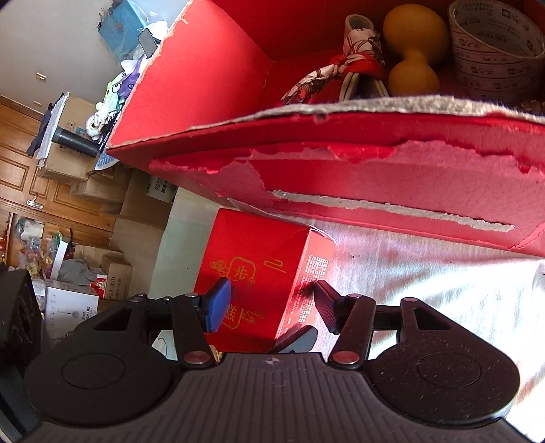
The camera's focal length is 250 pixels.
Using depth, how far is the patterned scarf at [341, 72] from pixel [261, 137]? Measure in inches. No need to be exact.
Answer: 5 inches.
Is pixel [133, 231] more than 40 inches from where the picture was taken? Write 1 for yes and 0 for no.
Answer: 1
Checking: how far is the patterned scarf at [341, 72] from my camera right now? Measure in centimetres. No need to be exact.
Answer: 16 centimetres.
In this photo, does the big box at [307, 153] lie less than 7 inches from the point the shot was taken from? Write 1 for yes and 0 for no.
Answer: 1
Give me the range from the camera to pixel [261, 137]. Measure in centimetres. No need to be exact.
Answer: 7 centimetres.
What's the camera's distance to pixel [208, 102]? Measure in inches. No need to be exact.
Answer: 8 inches.
